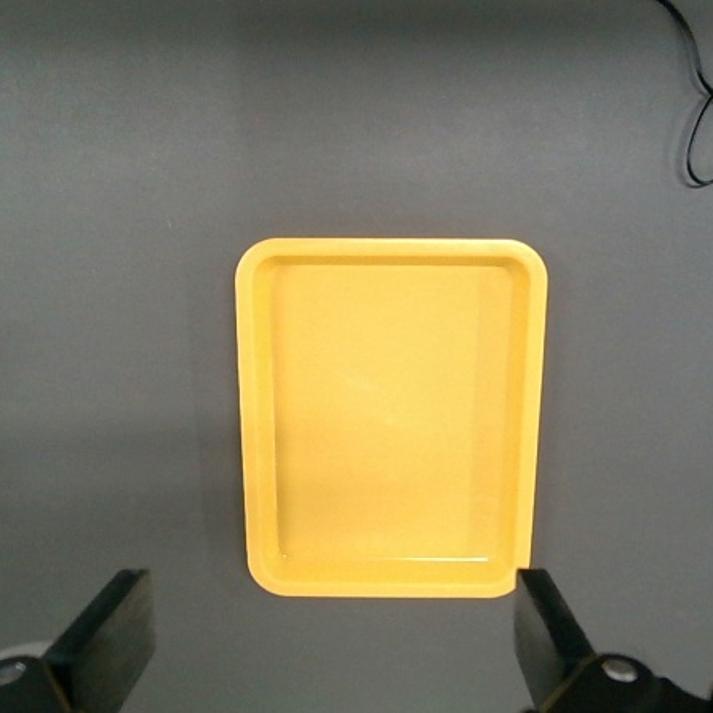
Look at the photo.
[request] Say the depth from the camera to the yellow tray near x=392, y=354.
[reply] It's about 56.1 centimeters away.
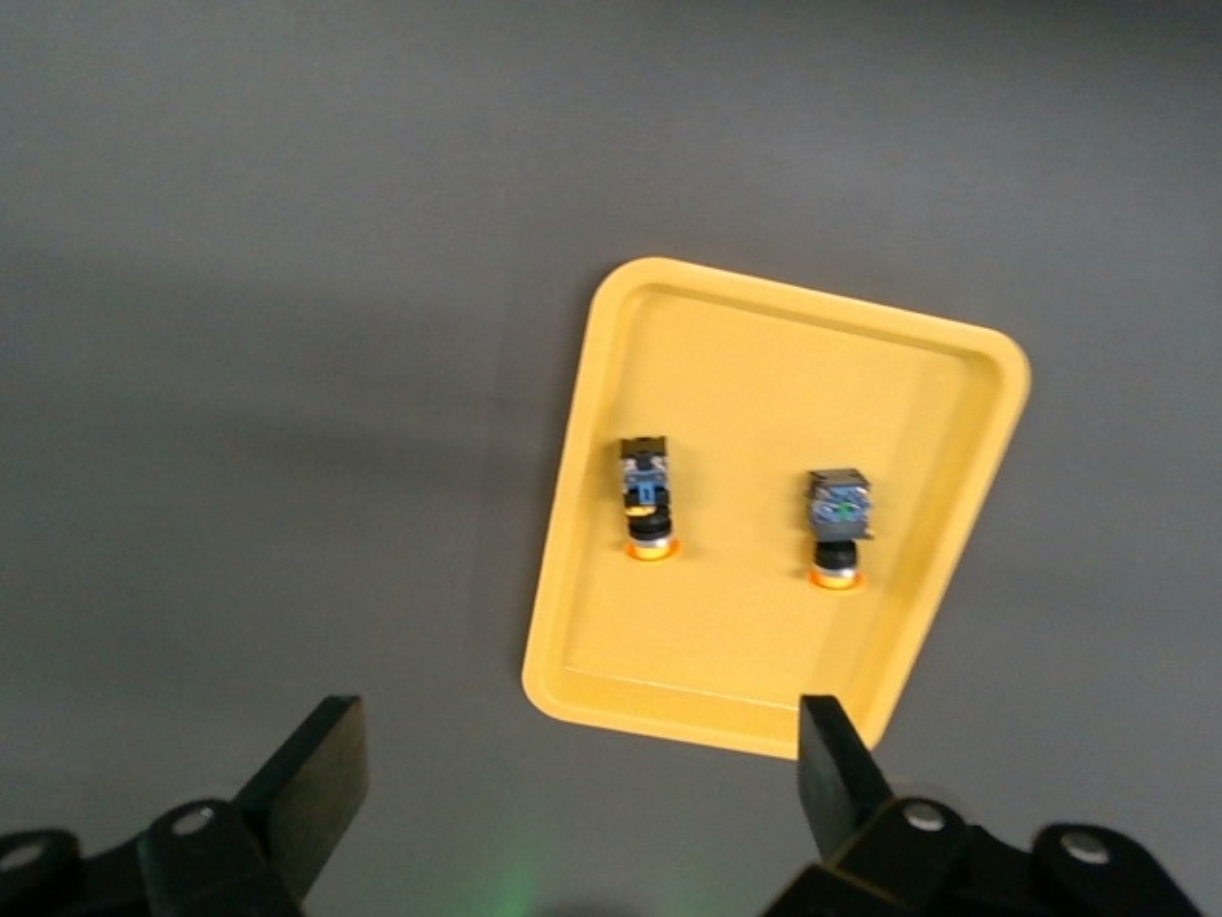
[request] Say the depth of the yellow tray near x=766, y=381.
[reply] It's about 46.8 centimeters away.
